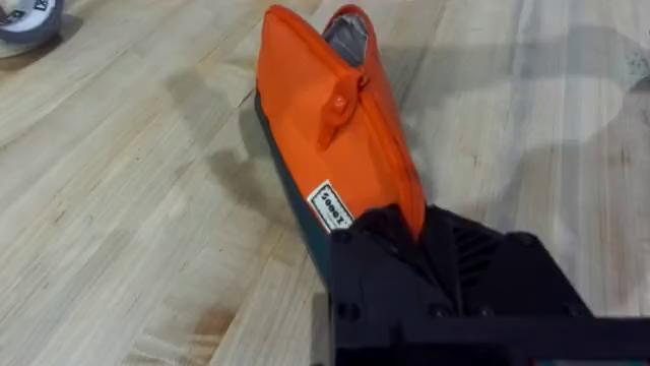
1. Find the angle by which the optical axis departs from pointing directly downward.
Approx. 36 degrees.
